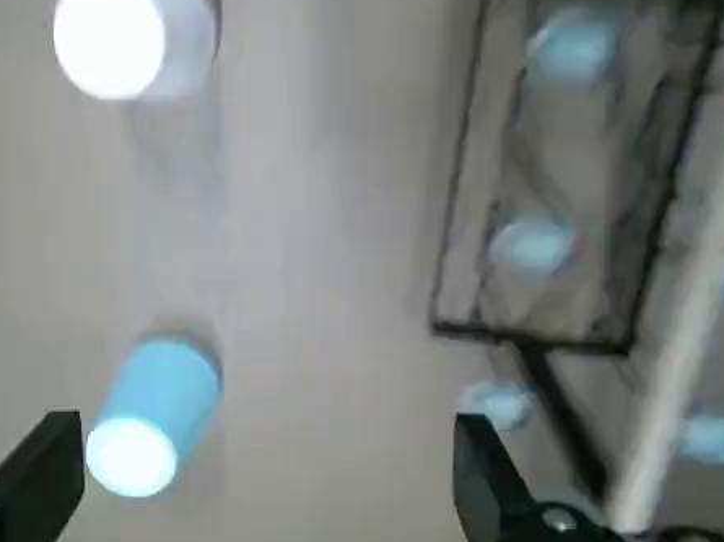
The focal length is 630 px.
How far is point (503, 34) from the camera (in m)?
0.37
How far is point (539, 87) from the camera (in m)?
0.38
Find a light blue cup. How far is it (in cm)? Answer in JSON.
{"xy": [163, 396], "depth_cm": 40.6}
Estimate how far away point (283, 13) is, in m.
0.38
